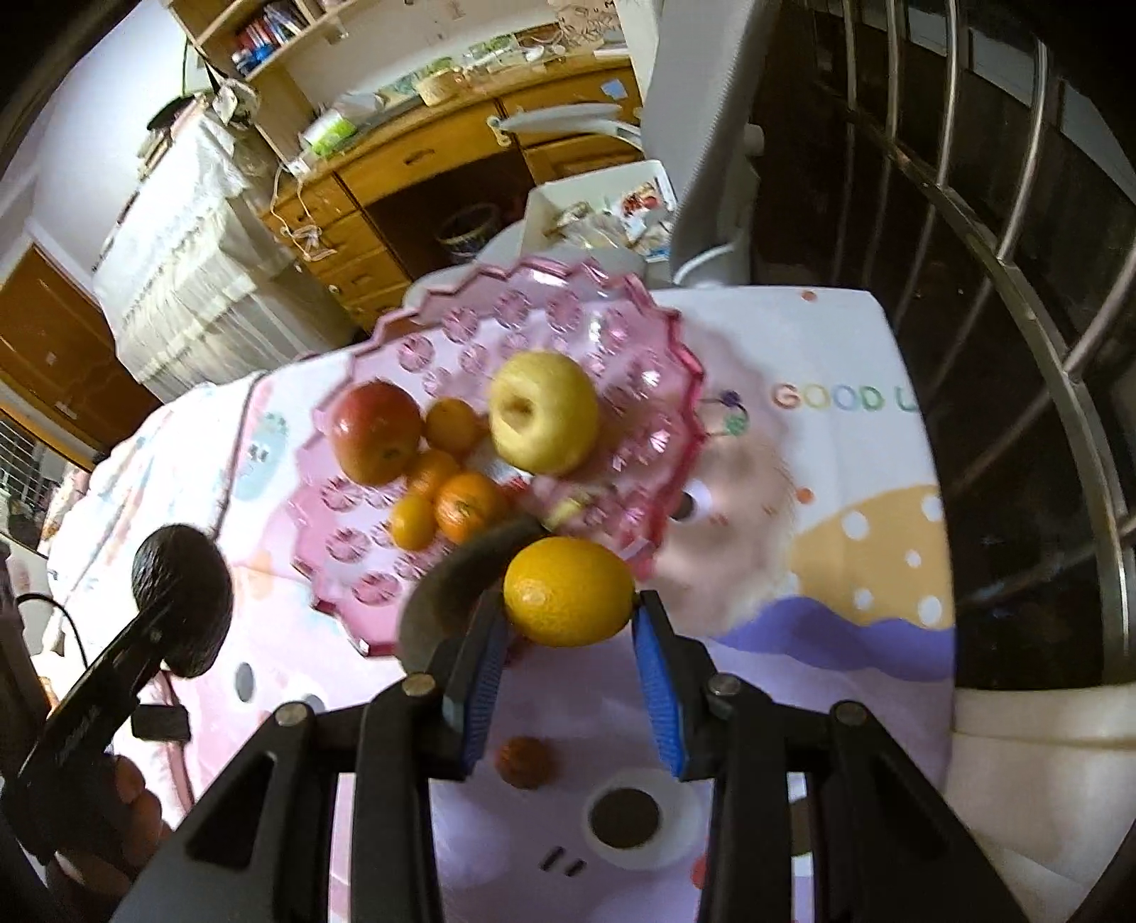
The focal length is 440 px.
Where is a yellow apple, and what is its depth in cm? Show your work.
Pixel: (544, 412)
Endpoints: (544, 350), (544, 476)
Span in the image = 476 − 350 = 126 px
True span ≈ 7.1 cm
Depth = focal length × true span / span in the image = 440 × 7.1 / 126 = 24.8 cm
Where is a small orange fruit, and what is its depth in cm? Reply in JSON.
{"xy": [524, 760], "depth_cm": 19.7}
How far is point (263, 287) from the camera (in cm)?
105.4
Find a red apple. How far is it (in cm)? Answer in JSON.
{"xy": [377, 430], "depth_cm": 24.6}
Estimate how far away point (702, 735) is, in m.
0.063
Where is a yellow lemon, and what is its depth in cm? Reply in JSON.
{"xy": [569, 590], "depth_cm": 10.7}
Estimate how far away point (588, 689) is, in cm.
22.3
